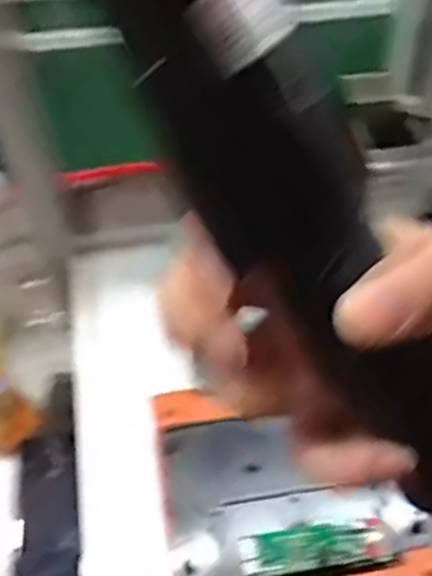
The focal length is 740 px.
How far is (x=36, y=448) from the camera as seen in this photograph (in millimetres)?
789

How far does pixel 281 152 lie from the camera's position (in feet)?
0.597

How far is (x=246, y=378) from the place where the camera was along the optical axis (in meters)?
0.223

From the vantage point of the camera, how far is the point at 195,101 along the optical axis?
0.173 meters

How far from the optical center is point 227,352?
217 millimetres

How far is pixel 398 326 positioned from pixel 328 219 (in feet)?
0.108

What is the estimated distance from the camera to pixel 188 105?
6.87 inches

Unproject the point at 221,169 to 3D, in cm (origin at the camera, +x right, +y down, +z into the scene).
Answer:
(0.2, -2.7, 17.8)

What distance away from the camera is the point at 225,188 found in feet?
0.593

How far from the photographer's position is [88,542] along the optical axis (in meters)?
0.578

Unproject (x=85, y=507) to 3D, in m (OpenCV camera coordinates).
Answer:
(-0.104, 0.176, 0.594)

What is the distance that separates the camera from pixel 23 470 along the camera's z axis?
2.571ft

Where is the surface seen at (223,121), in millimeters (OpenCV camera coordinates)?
(2, -37, 173)
